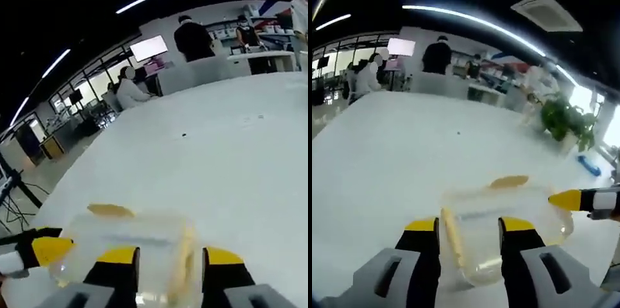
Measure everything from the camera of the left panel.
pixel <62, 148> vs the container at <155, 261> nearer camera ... the container at <155, 261>
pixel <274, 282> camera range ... 0.09 m
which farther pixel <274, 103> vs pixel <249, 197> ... pixel <274, 103>
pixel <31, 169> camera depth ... 4.17 m
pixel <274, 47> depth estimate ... 2.63 m
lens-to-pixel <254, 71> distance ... 2.39 m
